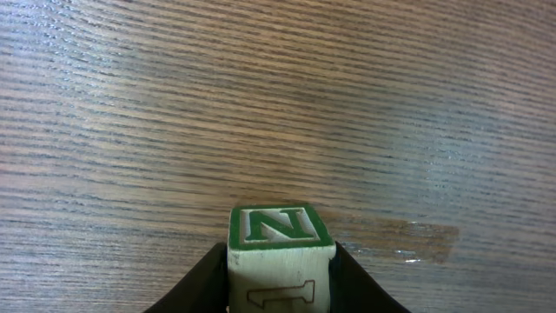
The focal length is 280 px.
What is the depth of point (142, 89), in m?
0.09
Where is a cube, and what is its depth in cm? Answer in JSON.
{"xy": [281, 243], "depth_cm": 7.7}
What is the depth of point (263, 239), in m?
0.08
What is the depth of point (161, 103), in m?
0.09
